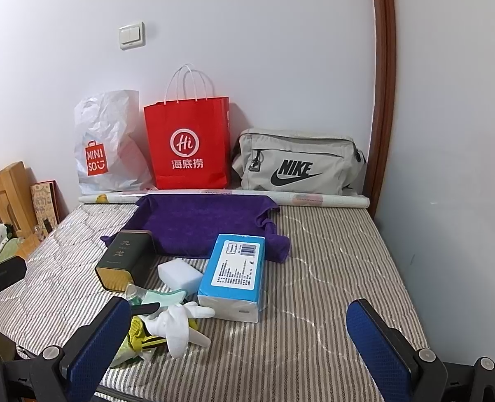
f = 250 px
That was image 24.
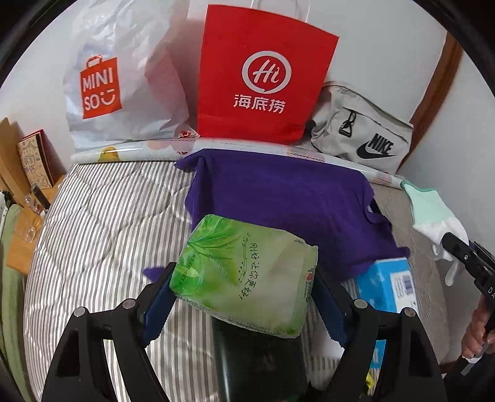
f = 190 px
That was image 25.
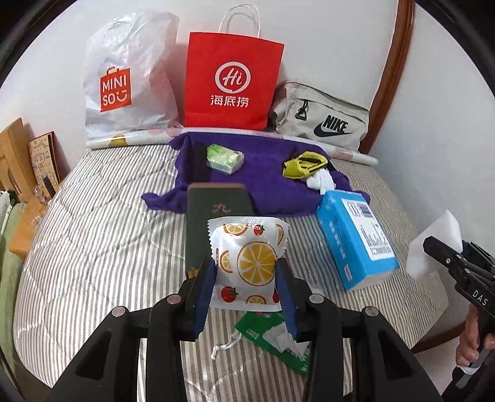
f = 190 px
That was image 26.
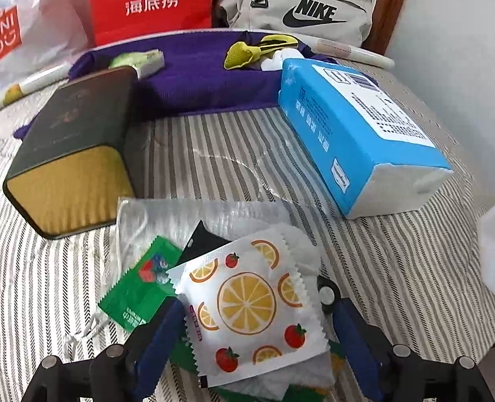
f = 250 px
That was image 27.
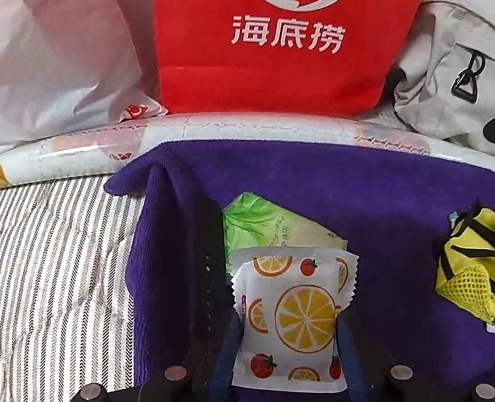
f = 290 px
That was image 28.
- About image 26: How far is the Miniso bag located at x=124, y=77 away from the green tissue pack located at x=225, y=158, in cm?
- About 29.7 centimeters, straight-line.
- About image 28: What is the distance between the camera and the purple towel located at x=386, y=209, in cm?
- I'd estimate 21.9 centimeters.
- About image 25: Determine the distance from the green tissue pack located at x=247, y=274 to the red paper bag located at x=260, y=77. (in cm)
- Roughly 31.9 centimeters.
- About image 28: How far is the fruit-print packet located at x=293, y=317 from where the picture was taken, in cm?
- Its depth is about 10.9 centimeters.
